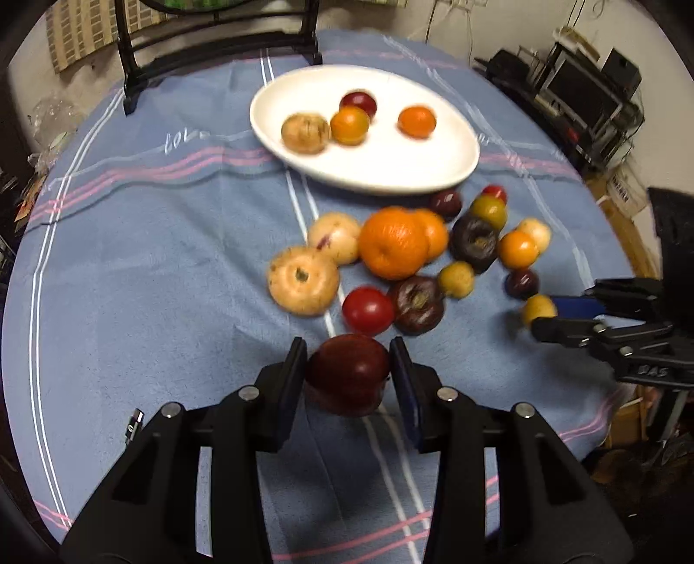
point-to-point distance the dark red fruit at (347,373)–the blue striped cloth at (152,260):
17.4 cm
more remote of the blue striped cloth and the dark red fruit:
the blue striped cloth
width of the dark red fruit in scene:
3.5 cm
